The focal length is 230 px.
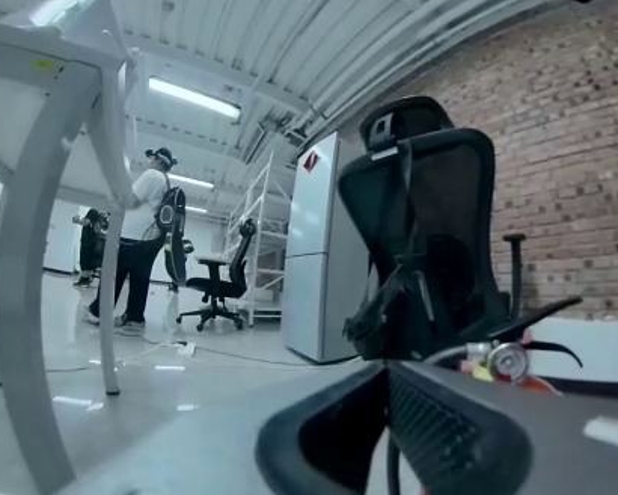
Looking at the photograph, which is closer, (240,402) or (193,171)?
(240,402)

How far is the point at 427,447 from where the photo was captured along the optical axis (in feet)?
0.207

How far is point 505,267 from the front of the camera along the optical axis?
836 mm

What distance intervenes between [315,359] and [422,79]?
7.566ft

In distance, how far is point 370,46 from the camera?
179.9 cm

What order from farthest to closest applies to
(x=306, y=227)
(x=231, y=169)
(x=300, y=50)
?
(x=231, y=169), (x=300, y=50), (x=306, y=227)

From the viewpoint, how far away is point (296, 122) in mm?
2860

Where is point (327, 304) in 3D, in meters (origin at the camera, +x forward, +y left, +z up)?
(1.278, -0.099, -0.321)

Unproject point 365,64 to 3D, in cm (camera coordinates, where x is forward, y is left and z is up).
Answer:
(172.7, -41.1, 169.6)

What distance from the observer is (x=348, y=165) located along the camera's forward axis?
2.238ft

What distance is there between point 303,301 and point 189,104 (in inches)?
132.75

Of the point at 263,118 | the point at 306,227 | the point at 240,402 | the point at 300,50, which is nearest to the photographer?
the point at 240,402

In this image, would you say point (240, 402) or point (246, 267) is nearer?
point (240, 402)

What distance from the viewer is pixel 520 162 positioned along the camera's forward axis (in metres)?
0.802

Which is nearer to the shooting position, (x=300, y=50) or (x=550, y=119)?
(x=550, y=119)

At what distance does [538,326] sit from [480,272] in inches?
23.75

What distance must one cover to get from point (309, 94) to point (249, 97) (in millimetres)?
796

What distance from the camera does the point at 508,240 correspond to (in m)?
0.620

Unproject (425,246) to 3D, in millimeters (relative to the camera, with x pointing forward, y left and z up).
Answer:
(586, -328, 3)

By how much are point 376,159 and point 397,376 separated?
58.1cm

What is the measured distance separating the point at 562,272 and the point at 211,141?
4.839m

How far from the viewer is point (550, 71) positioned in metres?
0.605

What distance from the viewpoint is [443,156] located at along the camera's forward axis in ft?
1.513
